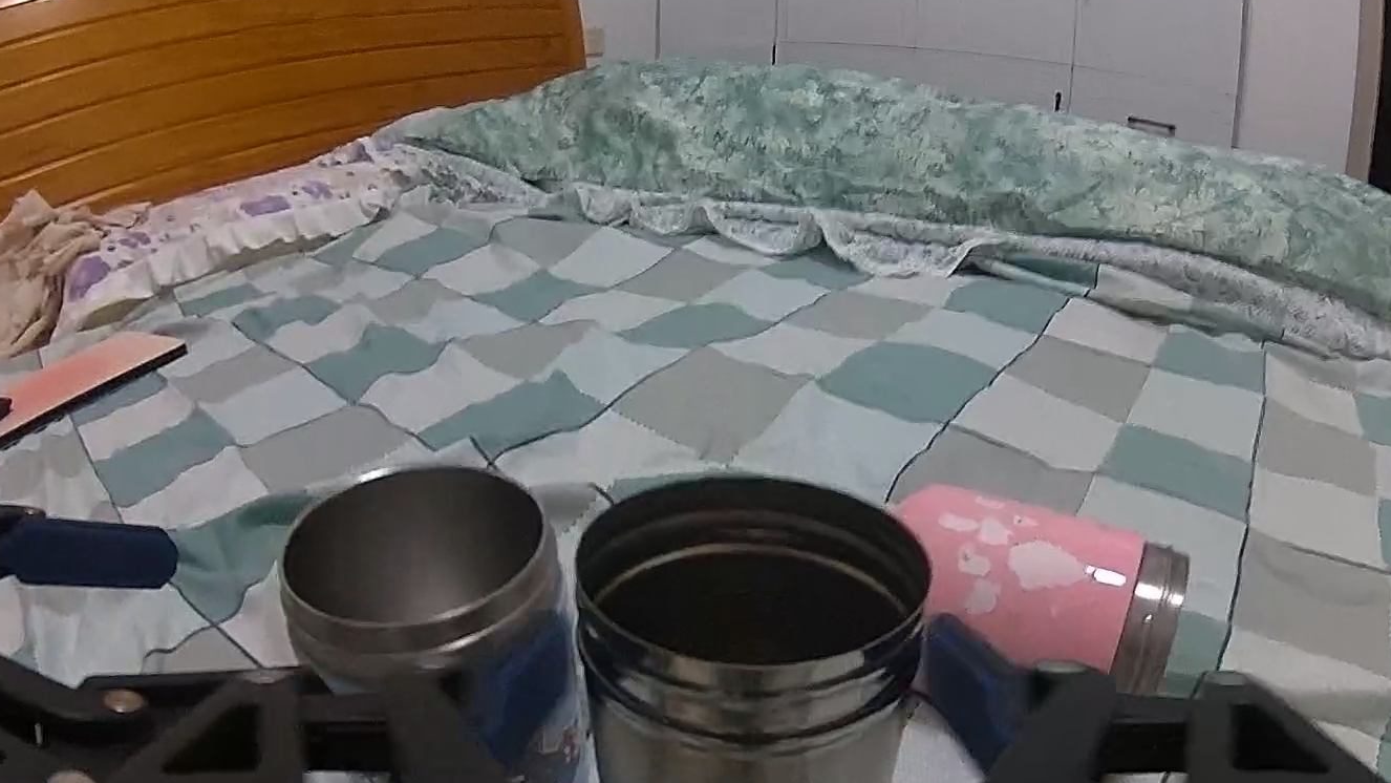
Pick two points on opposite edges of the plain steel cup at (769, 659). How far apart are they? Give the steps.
Physical span ≈ 5.3 cm
Opposite edges: (581, 659), (918, 659)
Span in the image = 918 - 581 = 337 px
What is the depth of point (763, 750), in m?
0.11
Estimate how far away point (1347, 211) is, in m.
0.64
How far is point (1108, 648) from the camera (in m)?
0.23
